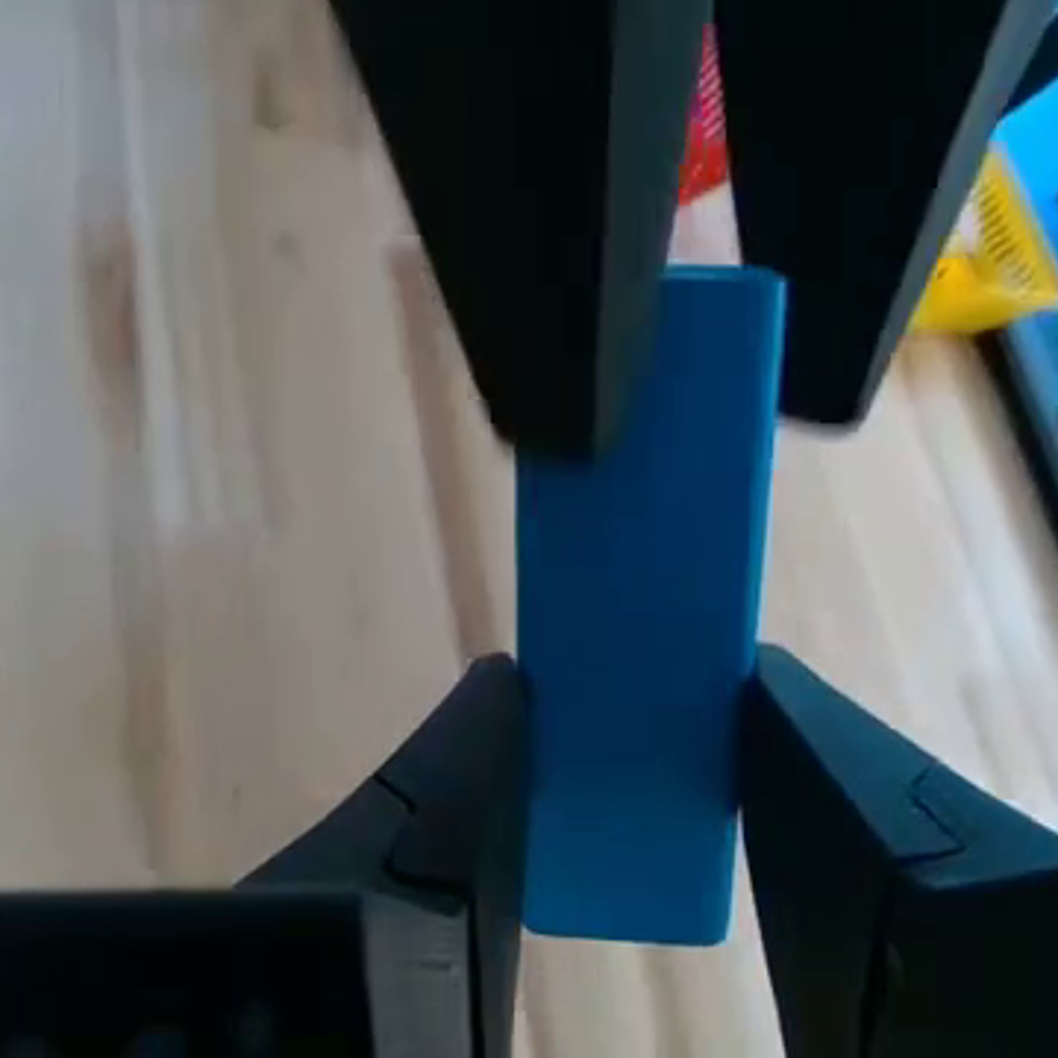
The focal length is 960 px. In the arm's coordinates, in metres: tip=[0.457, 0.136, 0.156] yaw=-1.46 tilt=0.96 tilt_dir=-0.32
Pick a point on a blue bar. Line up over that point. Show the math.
Blue bar: at (648, 601)
Where the gripper would land: (623, 694)
Error right in the picture ≈ -0.009 m, after correcting for the viewing angle (in raw pixels, the point is right of the landing spot)
Error up in the picture ≈ 0.003 m
Picture right, in the arm's axes = (cos(yaw), sin(yaw)) = (cos(-1.46), sin(-1.46)) = (0.111, -0.994)
Picture up, in the arm's axes = (-sin(yaw), cos(yaw)) = (0.994, 0.111)
Move = error right · picture right + error up · picture up = -0.009 · (0.111, -0.994) + 0.003 · (0.994, 0.111) = (0.002, 0.009) m
New position = tip + move = (0.457, 0.136) + (0.002, 0.009) = (0.459, 0.145) m
Distance to move = √(0.002² + 0.009²) = 0.009 m
Lined up to begin with (within 0.02 m)? 0.009 < 0.02, so yes
